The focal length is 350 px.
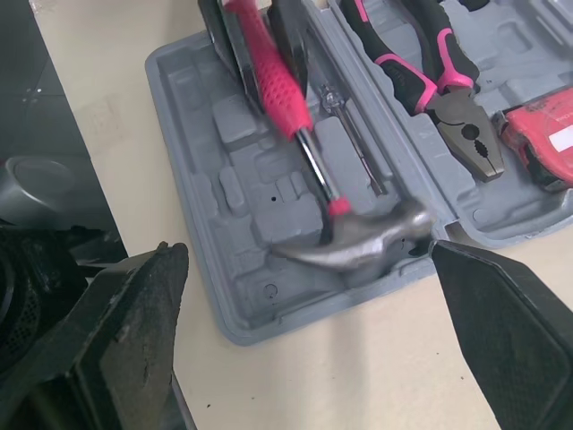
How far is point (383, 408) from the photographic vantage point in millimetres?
177

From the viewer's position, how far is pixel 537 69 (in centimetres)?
20.8

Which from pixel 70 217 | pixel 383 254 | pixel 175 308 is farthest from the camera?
pixel 70 217

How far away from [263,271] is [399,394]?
0.308 feet

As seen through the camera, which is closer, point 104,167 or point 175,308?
point 175,308

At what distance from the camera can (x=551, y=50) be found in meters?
0.211

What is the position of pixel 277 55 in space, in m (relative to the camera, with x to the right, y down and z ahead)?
(-0.005, -0.088, 0.188)

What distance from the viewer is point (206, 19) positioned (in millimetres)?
188

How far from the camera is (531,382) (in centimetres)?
6.2

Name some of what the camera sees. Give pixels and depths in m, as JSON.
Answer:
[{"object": "grey plastic tool case", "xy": [225, 179], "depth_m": 0.200}, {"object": "pliers", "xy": [452, 94], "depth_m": 0.199}]

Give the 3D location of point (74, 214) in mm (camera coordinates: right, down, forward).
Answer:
(-228, -4, 377)

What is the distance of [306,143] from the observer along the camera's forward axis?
0.188 metres

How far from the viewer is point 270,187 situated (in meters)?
0.202

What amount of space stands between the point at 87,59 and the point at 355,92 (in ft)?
0.725

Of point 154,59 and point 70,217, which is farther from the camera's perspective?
point 70,217

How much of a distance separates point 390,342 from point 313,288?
0.050 m

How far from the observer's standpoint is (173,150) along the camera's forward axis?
20.0 centimetres

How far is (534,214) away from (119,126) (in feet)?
0.879
